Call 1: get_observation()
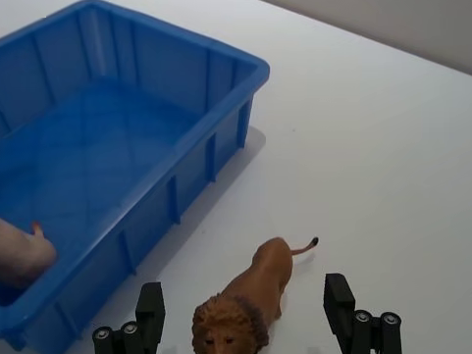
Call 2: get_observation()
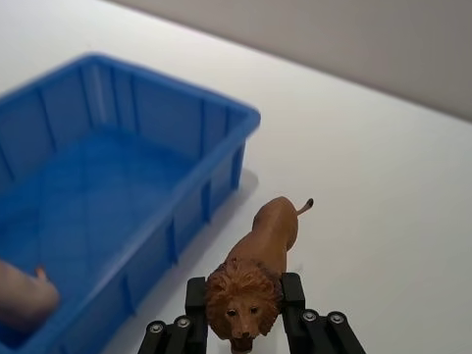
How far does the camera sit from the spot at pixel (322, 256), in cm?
29.1 cm.
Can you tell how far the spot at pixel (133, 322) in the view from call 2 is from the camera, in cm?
23.6 cm.
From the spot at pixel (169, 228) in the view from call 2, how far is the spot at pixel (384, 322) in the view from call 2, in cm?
15.7 cm.
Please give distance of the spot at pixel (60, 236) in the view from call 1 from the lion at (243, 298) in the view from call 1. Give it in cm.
14.3 cm.
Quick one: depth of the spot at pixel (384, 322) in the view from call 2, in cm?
25.5 cm.
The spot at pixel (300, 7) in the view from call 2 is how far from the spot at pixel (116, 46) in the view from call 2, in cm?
24.5 cm.
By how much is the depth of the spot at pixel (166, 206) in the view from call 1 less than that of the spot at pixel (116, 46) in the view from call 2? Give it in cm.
27.9 cm.
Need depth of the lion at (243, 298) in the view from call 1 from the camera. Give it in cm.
16.8 cm.
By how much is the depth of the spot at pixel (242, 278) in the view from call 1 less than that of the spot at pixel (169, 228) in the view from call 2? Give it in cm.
4.9 cm.
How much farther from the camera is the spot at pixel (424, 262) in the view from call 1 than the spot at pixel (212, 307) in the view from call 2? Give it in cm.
11.0 cm.
